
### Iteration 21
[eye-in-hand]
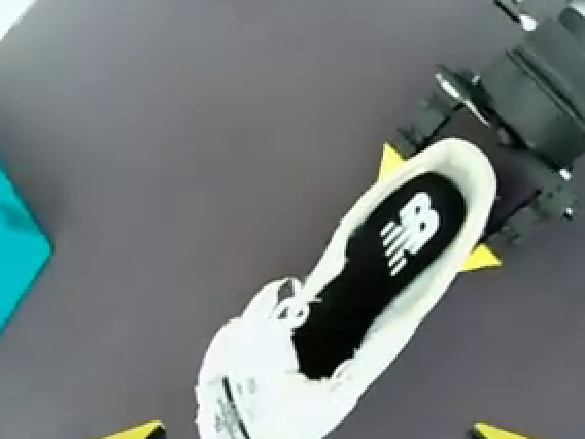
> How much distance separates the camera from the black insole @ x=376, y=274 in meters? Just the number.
0.308
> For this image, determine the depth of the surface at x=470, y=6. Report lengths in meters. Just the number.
0.377

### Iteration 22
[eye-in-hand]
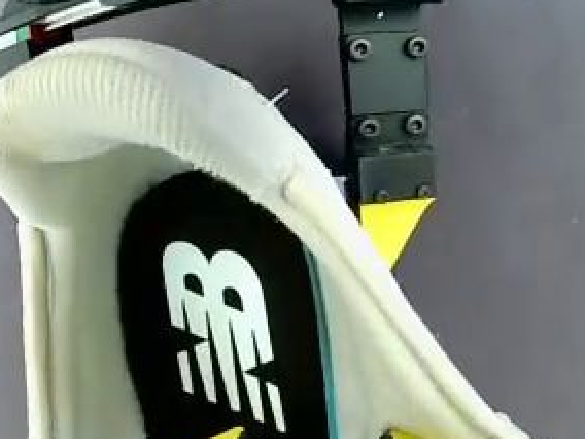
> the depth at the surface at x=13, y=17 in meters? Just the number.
0.092
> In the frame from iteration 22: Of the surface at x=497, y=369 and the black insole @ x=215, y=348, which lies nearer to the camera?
black insole @ x=215, y=348

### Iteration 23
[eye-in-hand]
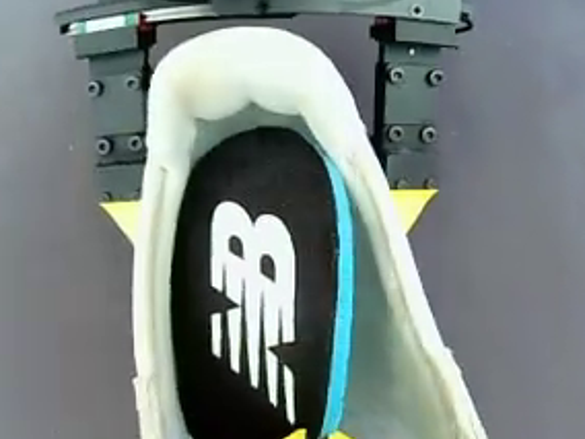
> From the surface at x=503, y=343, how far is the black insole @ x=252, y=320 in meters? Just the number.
0.138
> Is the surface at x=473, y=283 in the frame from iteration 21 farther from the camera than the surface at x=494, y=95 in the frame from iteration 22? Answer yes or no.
yes
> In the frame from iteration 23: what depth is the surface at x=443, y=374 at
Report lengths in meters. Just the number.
0.104

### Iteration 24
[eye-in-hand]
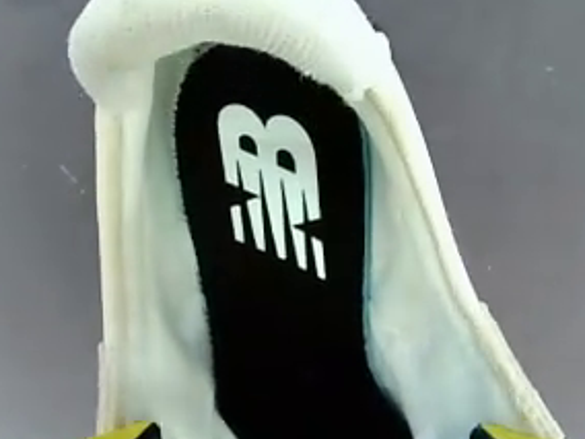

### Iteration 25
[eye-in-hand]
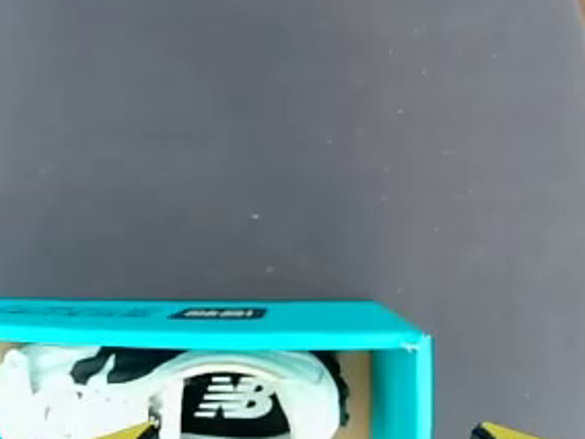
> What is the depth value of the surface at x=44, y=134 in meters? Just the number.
0.350
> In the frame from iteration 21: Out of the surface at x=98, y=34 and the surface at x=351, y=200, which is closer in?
surface at x=351, y=200
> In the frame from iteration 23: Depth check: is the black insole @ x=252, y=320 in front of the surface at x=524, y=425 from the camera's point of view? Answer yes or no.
yes
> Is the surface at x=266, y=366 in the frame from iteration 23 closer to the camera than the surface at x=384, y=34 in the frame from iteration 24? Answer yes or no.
yes
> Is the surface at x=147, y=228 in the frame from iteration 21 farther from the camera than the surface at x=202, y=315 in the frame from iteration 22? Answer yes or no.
yes
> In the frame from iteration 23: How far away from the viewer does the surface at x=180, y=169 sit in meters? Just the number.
0.117
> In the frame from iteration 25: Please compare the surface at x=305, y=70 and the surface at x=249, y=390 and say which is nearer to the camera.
surface at x=249, y=390
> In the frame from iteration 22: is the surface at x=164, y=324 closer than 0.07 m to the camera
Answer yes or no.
no
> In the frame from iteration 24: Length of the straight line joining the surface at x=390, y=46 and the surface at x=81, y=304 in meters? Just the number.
0.182
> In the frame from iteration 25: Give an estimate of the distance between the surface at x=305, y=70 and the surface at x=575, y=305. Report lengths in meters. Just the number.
0.312
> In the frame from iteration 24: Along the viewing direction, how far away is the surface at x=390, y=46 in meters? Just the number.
0.164
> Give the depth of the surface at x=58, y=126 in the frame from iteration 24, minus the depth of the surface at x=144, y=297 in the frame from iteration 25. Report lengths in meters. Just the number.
-0.160
